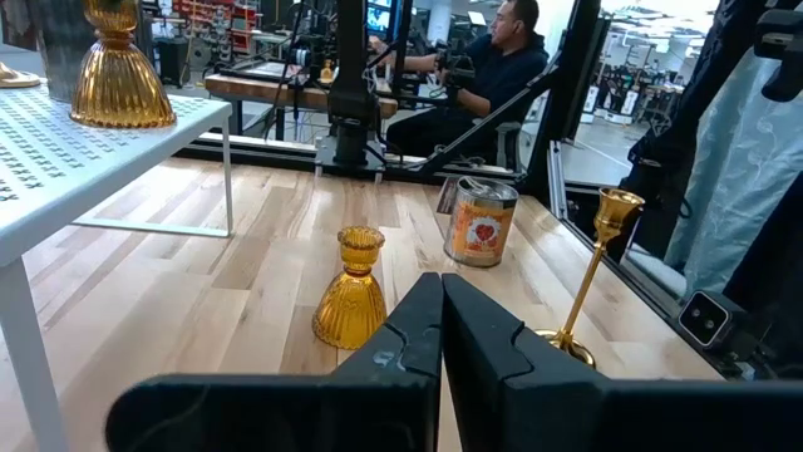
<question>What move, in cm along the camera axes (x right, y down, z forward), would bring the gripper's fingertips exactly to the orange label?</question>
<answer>(8.2, -2.8, 37.8)</answer>
